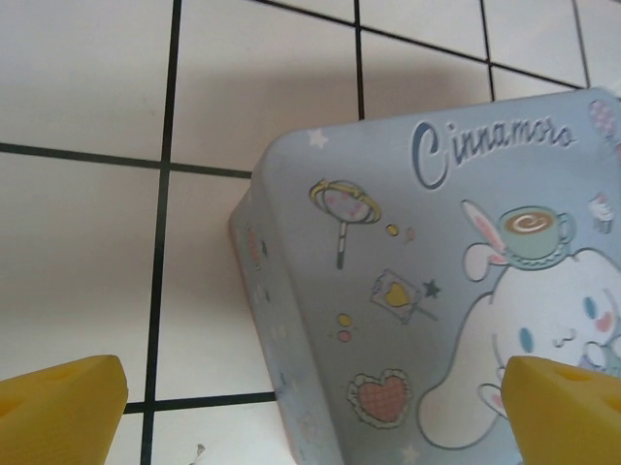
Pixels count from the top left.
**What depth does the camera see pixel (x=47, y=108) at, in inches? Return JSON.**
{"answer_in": 6.2}

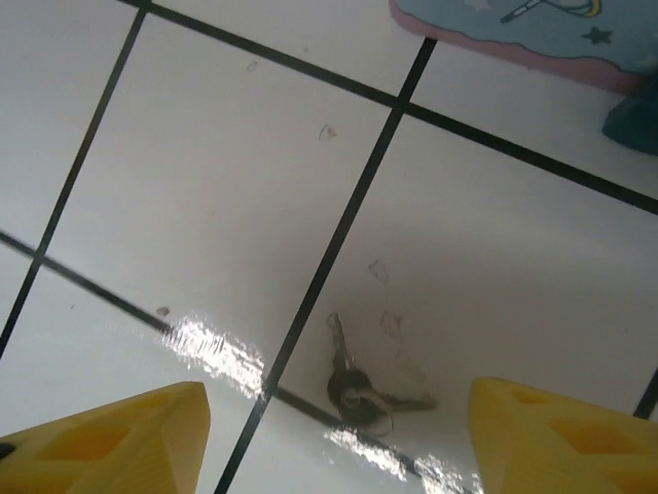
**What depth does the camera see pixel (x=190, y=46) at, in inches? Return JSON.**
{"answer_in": 5.5}

